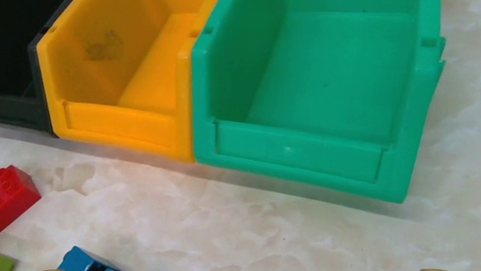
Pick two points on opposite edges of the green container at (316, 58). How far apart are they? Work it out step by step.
Real size: about 12.1 cm
Edge pixels: (192, 58), (442, 71)
Size in pixels = sqrt((442 - 192)^2 + (71 - 58)^2) = 250 px
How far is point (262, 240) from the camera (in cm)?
20.9
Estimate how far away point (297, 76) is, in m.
0.26
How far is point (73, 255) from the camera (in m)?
0.20
